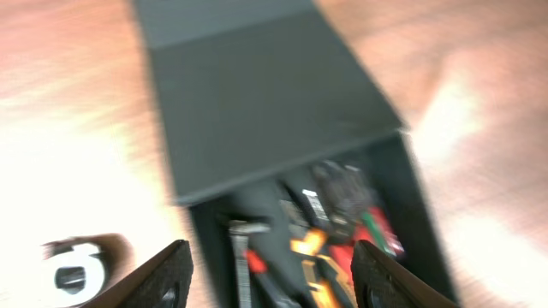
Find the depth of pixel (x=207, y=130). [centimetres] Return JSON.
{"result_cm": 23.3}
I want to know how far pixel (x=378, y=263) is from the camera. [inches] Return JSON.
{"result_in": 2.9}
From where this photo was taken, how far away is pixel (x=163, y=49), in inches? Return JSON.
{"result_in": 11.6}
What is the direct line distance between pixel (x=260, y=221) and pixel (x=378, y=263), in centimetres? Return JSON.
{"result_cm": 22.3}
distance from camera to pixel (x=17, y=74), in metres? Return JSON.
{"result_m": 0.276}
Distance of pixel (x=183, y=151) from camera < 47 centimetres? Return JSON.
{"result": true}
